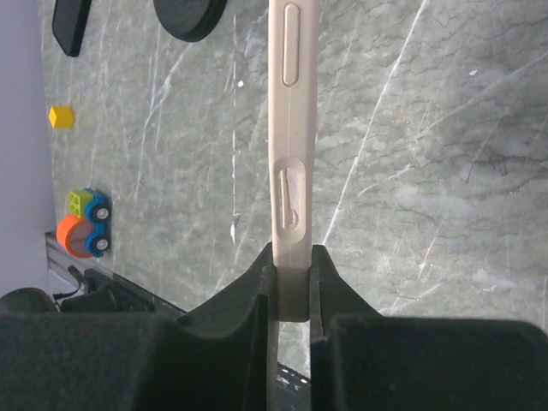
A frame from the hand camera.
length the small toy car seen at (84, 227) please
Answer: The maximum extent of the small toy car seen at (84, 227) is roughly 99 millimeters.
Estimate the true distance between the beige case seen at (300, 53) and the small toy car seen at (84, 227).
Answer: From the beige case seen at (300, 53) to the small toy car seen at (84, 227) it is 540 millimeters.
